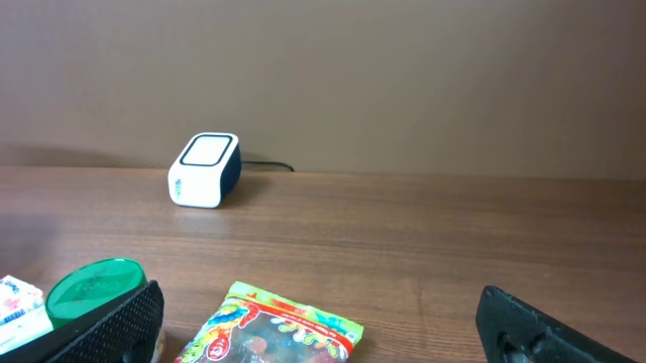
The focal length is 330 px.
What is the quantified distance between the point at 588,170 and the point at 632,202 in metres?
0.09

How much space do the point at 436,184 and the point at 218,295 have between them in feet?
1.33

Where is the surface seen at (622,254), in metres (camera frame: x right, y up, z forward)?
(0.366, -0.090, 0.393)

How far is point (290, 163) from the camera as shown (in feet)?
2.11

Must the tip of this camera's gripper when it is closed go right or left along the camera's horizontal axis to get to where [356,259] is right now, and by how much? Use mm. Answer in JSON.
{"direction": "right", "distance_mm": 45}

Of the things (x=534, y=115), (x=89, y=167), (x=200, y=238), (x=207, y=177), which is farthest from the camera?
(x=89, y=167)

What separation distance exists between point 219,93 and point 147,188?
0.708 ft

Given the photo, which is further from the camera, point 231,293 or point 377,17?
point 377,17

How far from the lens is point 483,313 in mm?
92

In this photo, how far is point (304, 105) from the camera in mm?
587

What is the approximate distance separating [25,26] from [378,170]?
685mm

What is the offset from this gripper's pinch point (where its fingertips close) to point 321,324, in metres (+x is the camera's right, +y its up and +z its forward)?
(0.001, -0.087, 0.181)

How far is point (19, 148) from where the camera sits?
69.7 cm

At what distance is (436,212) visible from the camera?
1.614 feet

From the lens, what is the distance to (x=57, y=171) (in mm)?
670

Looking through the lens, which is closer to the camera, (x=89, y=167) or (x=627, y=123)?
(x=627, y=123)

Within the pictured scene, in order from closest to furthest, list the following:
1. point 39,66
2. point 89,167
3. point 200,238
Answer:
point 200,238
point 39,66
point 89,167

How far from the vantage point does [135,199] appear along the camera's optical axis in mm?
552

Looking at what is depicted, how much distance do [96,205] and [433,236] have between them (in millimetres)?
531

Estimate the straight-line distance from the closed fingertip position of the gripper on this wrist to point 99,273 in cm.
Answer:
23.6

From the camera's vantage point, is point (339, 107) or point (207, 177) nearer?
point (207, 177)

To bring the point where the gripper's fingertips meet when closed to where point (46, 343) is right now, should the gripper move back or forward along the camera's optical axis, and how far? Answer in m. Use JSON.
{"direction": "back", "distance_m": 0.035}

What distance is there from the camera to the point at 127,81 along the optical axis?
0.60 metres

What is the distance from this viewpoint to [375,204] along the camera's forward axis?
1.701 feet

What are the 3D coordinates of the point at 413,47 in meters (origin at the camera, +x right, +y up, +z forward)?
(0.150, 0.213, 0.524)

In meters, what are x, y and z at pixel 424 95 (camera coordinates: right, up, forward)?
(0.177, 0.144, 0.555)

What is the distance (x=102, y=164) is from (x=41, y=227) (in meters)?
0.24
